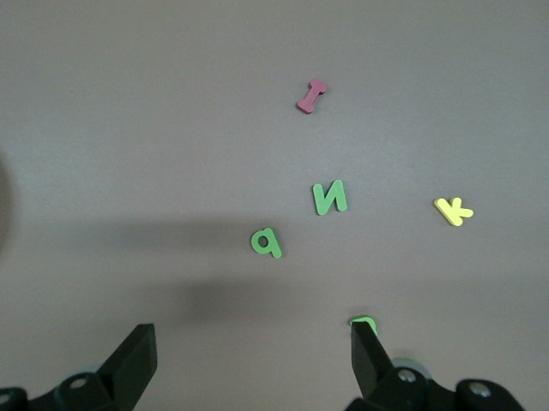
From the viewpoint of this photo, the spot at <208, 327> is 34.1 centimeters away.
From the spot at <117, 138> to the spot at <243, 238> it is 16.4 centimeters.
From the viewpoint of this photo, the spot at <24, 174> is 33.8 centimeters away.
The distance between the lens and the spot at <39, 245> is 34.0 centimeters.
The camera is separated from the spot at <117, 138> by 33.6 centimeters.
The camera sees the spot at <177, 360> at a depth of 34.2 centimeters.
